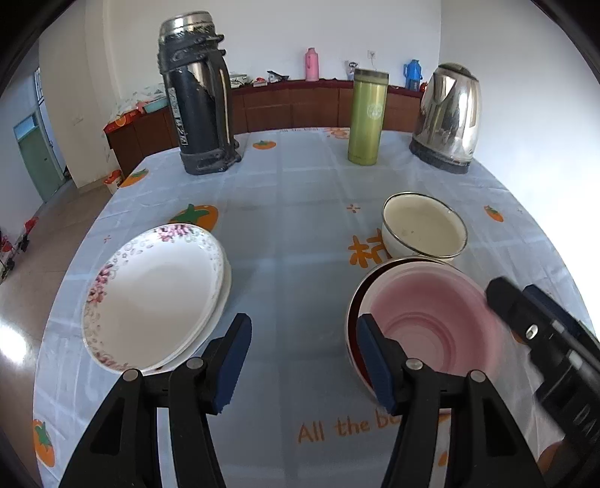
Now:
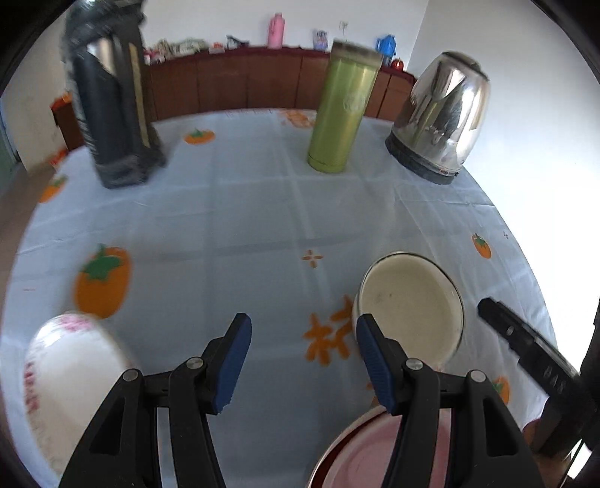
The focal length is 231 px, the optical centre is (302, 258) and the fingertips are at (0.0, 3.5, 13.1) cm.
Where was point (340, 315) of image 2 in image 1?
[374, 239]
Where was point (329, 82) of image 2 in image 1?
[355, 99]
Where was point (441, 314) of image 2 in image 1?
[450, 235]
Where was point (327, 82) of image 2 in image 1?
[354, 99]
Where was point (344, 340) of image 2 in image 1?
[378, 253]
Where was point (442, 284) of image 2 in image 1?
[448, 215]
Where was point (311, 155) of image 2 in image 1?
[350, 153]
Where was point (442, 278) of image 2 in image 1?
[449, 212]
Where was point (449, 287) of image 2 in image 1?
[454, 216]
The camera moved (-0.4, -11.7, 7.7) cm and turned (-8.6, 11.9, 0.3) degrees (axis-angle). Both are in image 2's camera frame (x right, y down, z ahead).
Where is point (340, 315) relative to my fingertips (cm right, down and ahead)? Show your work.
Same point in image 1: (374, 239)
Lens distortion: small
Corrected for the turn = (374, 239) rotated by (8.6, -11.9, -0.3) degrees = (325, 205)
Parallax in y = 205 - 315 = -110 px
Pixels from centre = 205 - 258 = -53 px
Depth = (focal length · move down - pixels from centre · move ahead) / parallax = (231 · (-11.7) - (-53) · 7.7) / (-110) = (-2702.7 - (-408.1)) / (-110) = -2294.6 / (-110) = 20.9 cm
Right of the camera ≈ 3.6 cm
Down from the camera ≈ 5.3 cm
From the fingertips = (right, down, depth) - fingertips = (3.6, 5.3, 20.9) - (0.0, 3.5, 13.1) = (3.6, 1.8, 7.8) cm
Would closing now pinch that exact spot? no
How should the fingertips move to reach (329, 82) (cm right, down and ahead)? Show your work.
Same point in image 1: (355, 99)
Lens distortion: too large to triangulate
Depth by eye ≈ 21.2 cm
Right of the camera ≈ 3.1 cm
Down from the camera ≈ -20.6 cm
From the fingertips = (right, down, depth) - fingertips = (3.1, -20.6, 21.2) - (0.0, 3.5, 13.1) = (3.1, -24.1, 8.1) cm
Would closing now pinch that exact spot? no
